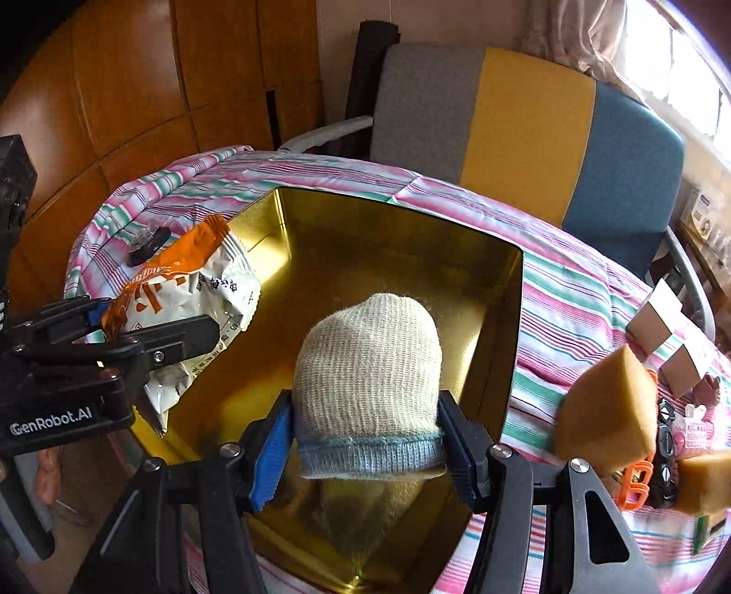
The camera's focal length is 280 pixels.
Which is at a greater distance from the camera, the point at x=159, y=177 or the point at x=397, y=122?
point at x=397, y=122

What is the direct line distance between the point at x=397, y=122 and the point at x=468, y=362, in cm? Digits only.
96.9

does the point at x=438, y=297 sit closer to the lens than the point at x=233, y=536 does
Return a boolean.
false

Pick the nearer of the point at x=129, y=381 and the point at x=468, y=362.
point at x=129, y=381

Let me know the depth of the point at x=479, y=467. (Unit: cm) Digits only.
6.7

For the log: distance between the point at x=479, y=467 and the point at x=159, y=177, in cm? Digits only.
73.0

